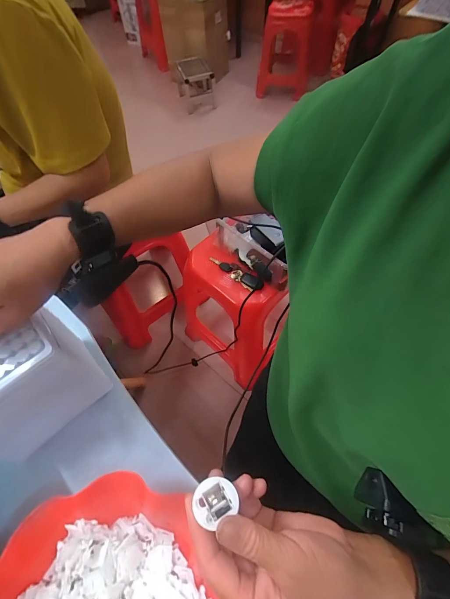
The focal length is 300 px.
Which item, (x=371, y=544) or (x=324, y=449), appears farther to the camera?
(x=324, y=449)

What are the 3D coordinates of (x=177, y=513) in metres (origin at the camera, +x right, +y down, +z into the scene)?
(-0.048, 0.216, 0.300)

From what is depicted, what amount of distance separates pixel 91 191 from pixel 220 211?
13.78 inches

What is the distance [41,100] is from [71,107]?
4.3cm

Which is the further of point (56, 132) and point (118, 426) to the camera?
point (56, 132)

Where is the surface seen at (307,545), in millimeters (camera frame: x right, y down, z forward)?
(56, 166, 200)

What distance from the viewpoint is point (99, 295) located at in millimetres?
297

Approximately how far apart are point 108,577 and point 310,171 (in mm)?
417

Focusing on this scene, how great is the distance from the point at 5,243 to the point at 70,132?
333 millimetres

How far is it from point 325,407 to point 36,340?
29.0 centimetres

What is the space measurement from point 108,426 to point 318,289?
0.987 ft

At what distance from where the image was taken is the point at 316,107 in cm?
24.9

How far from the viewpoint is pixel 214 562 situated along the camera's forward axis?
0.658ft

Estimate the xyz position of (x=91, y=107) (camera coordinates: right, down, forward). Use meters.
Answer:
(-0.220, -0.316, 0.489)

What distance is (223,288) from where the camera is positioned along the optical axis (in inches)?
29.29

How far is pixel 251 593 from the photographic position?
0.192 metres

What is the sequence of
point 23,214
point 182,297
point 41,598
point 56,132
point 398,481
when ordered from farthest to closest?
point 182,297
point 23,214
point 56,132
point 41,598
point 398,481

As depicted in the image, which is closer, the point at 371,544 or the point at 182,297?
the point at 371,544

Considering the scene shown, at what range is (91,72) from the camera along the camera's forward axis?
490 mm

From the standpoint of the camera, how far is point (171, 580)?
0.282m

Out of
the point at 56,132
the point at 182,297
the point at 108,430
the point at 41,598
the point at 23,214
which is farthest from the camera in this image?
the point at 182,297

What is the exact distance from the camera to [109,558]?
0.928 ft

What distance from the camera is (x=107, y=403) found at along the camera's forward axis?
37.8 centimetres
